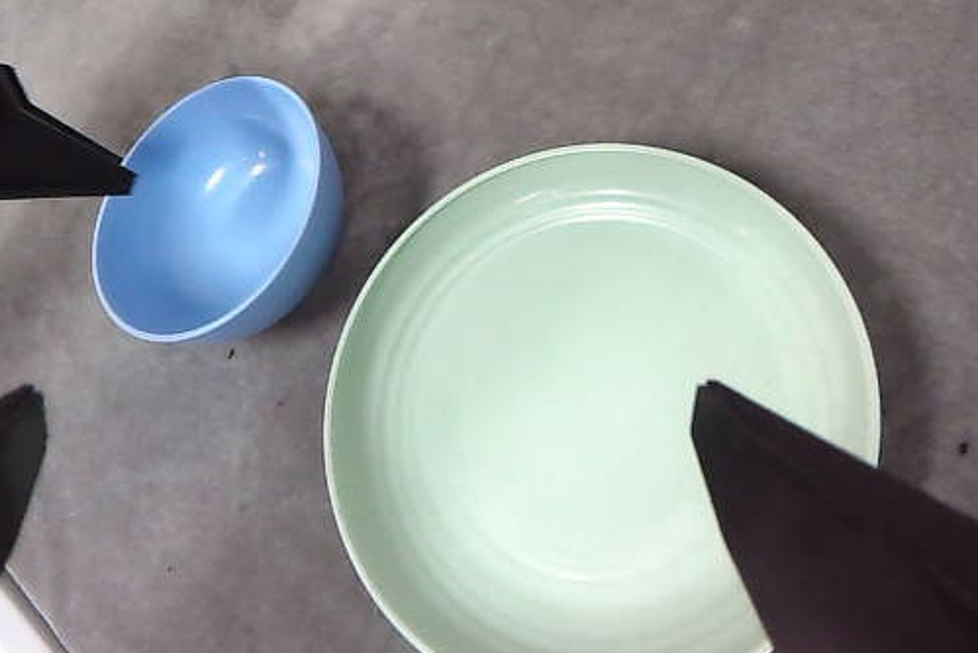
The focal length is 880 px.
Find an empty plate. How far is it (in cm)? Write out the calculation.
Position in the image: (600, 397)
Opposite edges: (326, 407), (879, 407)
Apparent span = 879 - 326 = 553 px
Physical span ≈ 19.5 cm
Depth = focal length · physical span / apparent span = 880 · 19.5 / 553 = 31.0 cm
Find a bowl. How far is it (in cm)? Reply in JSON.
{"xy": [206, 212], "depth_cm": 47.3}
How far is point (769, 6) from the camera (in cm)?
36.3
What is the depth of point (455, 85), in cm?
43.4
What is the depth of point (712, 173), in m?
0.321
